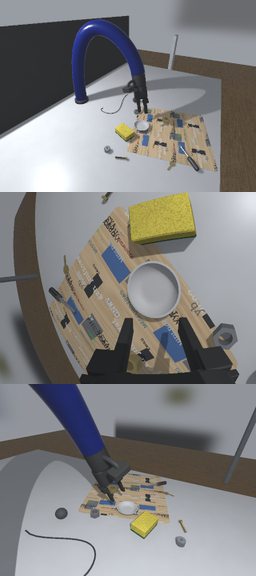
Estimate the true distance between the screwdriver located at (59, 298) and the sponge located at (162, 220). [metres] Return JSON.
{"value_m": 0.30}

how far away is the sponge located at (162, 220) from the camera in this shot
[metres] Return JSON.
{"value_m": 0.16}

For the surface at (168, 257) and the surface at (202, 241), whose distance to the camera is larger? Return JSON.
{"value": "surface at (168, 257)"}

For this image, is the screwdriver located at (59, 298) less than 0.45 m away from the camera? Return JSON.
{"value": true}

How far off is the nut located at (227, 341) from whoever took this picture, in metres? Return JSON.
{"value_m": 0.15}

What is the direct line distance between the key located at (65, 266) and the bowl located at (154, 289), in metres? Return JSON.
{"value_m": 0.23}

I want the one farther from the camera, the bowl located at (154, 289) or the key located at (65, 266). Return JSON.
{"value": "key"}

